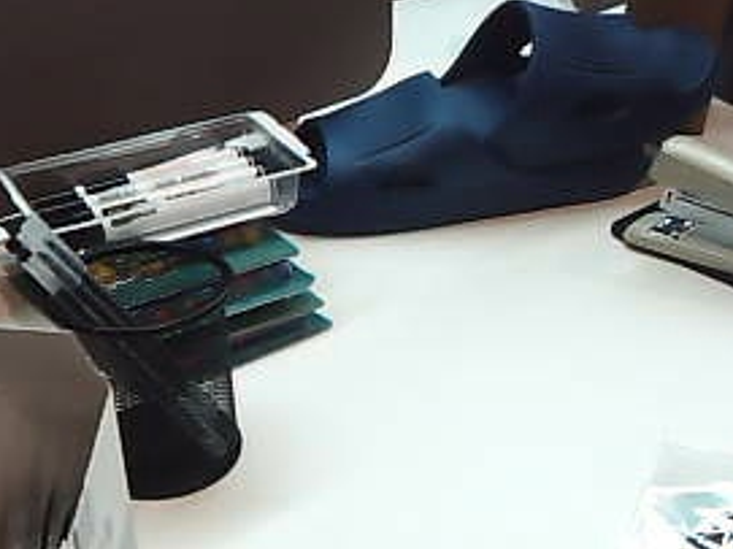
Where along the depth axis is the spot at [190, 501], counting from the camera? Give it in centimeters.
58.7 centimeters
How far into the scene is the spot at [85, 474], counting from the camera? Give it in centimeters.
35.8 centimeters
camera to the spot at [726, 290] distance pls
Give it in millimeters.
752 millimeters
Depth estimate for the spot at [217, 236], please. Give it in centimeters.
72.3 centimeters
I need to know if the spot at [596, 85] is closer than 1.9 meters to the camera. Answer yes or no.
yes
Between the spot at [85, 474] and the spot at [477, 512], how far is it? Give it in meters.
0.264 meters
